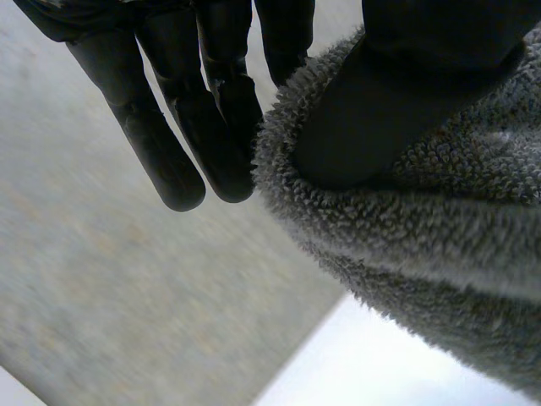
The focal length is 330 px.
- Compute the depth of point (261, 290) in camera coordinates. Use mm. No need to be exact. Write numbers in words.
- six hundred eighty-seven millimetres
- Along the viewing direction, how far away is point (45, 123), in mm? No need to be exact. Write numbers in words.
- six hundred thirty-one millimetres
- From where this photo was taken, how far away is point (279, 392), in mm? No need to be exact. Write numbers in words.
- six hundred twenty-eight millimetres
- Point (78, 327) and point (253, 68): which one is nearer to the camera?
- point (78, 327)
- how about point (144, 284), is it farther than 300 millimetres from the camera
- yes
